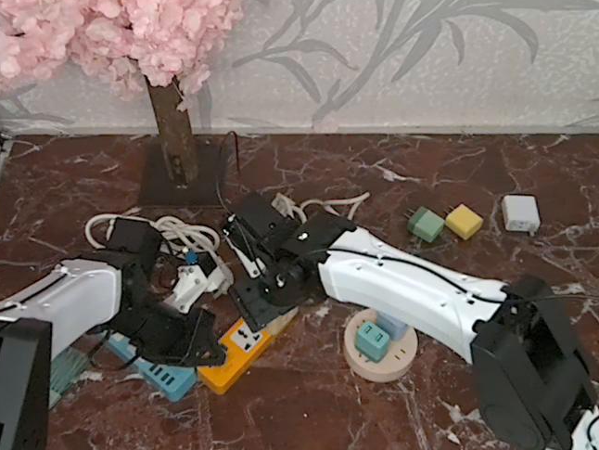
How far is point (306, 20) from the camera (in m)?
1.101
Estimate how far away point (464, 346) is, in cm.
57.7
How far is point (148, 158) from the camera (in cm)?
119.0
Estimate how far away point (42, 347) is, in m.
0.502
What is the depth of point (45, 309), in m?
0.562
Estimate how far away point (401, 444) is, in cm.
87.9
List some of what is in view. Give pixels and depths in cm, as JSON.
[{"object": "white charger plug", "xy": [519, 214], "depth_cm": 109.3}, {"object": "yellow charger plug", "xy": [461, 219], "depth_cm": 109.3}, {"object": "round pink power socket", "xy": [375, 354], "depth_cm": 90.6}, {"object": "teal charger plug", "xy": [371, 340], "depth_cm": 89.3}]
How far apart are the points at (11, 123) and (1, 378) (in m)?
0.855
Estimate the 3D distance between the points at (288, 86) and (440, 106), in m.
0.280
